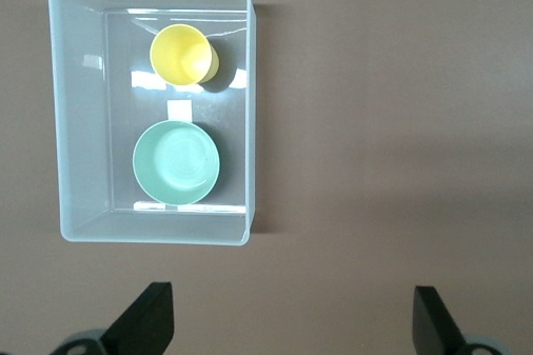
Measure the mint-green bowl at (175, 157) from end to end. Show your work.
Actual size ≈ 11.8 cm
Edges: (133, 162), (219, 162)
Size in pixels = 219 - 133 = 86 px
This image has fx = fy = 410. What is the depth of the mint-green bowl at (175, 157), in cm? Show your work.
Distance from the camera = focal length × actual size / size in pixels = 410 × 11.8 / 86 = 56.3 cm
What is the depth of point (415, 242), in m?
0.615
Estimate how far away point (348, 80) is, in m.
0.590
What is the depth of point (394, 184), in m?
0.606
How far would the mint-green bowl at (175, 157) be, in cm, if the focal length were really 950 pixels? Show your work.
Distance from the camera = focal length × actual size / size in pixels = 950 × 11.8 / 86 = 130.3 cm
